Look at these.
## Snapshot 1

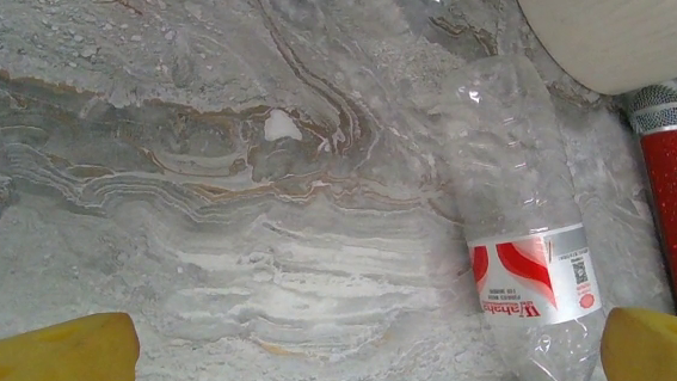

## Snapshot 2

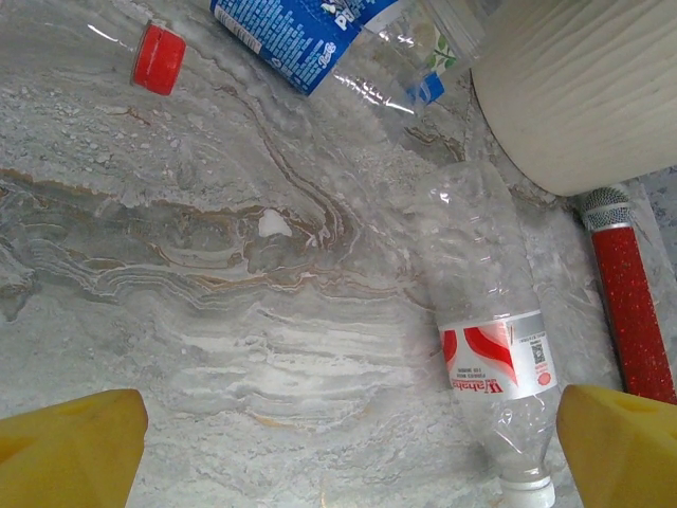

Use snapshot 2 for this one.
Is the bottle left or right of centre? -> right
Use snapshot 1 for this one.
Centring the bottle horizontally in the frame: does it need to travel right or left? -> left
